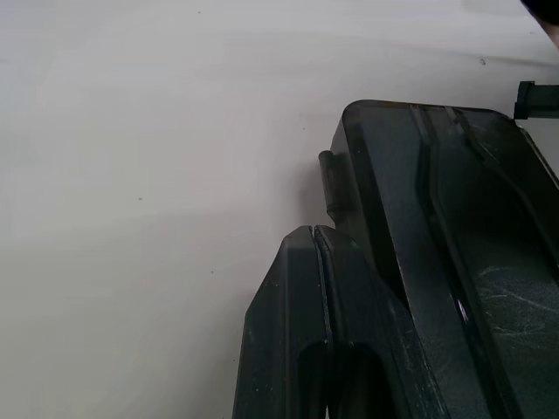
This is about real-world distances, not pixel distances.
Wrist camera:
> Find the distance between the spot at [357, 117] and the spot at [319, 306]. Roughly is fine. Reply in plain English.
It's about 8 centimeters.
> Which one's nearer, the spot at [319, 306] or the spot at [530, 310]? Reply in plain English.
That's the spot at [319, 306].
> How far does the camera sit from the spot at [396, 240]? Roughly is fine. Reply in plain English.
Roughly 9 centimeters from the viewpoint.
> Find the depth of the spot at [295, 285]. Roughly is fine. Reply in plain English.
Looks like 7 centimeters.
> What's the distance to the spot at [342, 230] from the camera position? Roughly is fine. Reply in plain English.
Around 11 centimeters.
> Does the gap between the lens and the spot at [357, 117] exceed 9 centimeters? Return a boolean.
True
